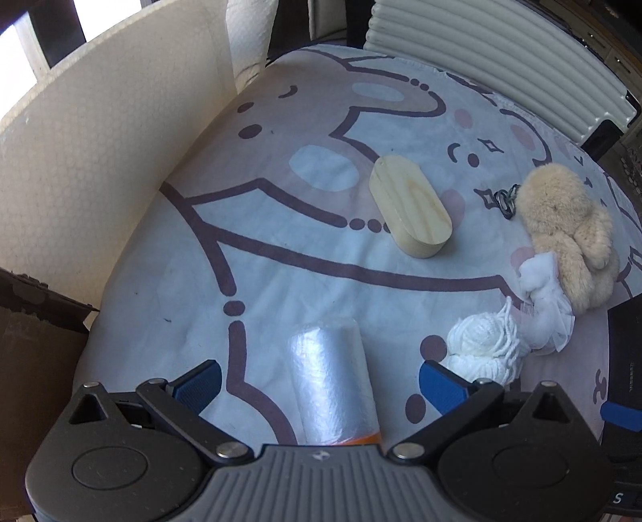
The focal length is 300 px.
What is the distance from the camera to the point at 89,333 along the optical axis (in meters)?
0.20

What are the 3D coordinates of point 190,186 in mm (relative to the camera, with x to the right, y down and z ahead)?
(-120, -100, 247)

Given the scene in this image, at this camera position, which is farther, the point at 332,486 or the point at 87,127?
the point at 87,127

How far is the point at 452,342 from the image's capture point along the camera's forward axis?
18.7cm

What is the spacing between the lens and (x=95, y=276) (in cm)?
21.1

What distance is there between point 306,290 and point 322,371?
7.0cm

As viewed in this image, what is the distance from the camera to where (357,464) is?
0.06m

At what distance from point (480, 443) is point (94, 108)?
0.958ft

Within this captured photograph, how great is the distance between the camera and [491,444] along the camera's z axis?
0.06 metres

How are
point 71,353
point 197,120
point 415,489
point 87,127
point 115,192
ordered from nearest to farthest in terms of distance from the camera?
point 415,489 → point 87,127 → point 71,353 → point 115,192 → point 197,120

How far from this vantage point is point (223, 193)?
242mm

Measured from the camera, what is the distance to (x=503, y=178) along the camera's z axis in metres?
0.27

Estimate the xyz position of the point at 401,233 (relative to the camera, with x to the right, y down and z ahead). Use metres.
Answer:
(0.061, -0.046, 0.217)

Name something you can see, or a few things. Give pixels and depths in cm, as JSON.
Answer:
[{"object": "curved white foam sheet", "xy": [100, 153], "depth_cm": 17.3}]

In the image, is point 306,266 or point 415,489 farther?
point 306,266

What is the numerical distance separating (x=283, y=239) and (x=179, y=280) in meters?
0.09

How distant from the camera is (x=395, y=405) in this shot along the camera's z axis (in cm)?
18.8
